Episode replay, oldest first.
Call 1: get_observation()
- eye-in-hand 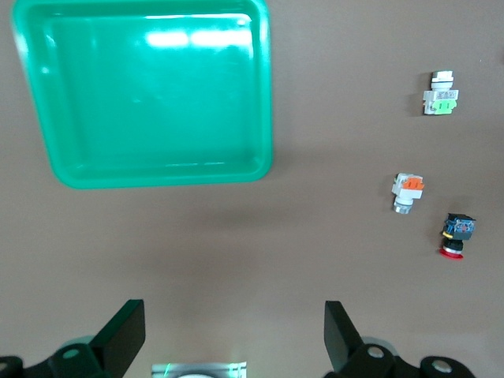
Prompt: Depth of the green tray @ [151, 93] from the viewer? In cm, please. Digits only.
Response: 45.6

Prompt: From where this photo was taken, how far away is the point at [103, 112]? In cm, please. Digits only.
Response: 46.3

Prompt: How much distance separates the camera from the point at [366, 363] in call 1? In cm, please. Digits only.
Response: 9.8

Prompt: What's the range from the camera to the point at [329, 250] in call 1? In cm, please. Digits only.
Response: 55.1

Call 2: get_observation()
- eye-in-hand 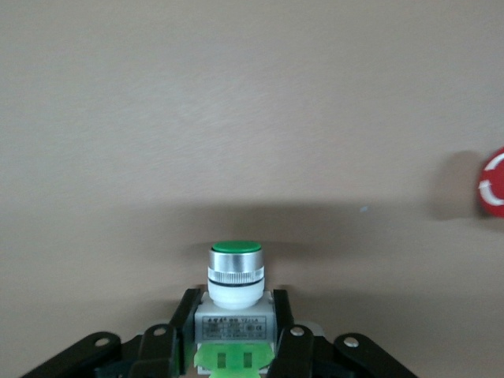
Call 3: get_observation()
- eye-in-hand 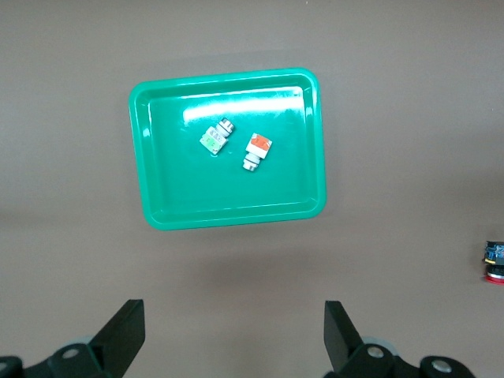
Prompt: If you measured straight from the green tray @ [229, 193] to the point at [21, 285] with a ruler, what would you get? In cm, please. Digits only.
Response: 45.4

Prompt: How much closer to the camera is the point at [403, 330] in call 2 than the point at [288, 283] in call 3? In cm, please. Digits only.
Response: 42.9

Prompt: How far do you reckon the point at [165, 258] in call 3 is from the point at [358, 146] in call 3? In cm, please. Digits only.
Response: 42.5

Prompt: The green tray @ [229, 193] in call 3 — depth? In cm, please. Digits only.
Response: 57.7

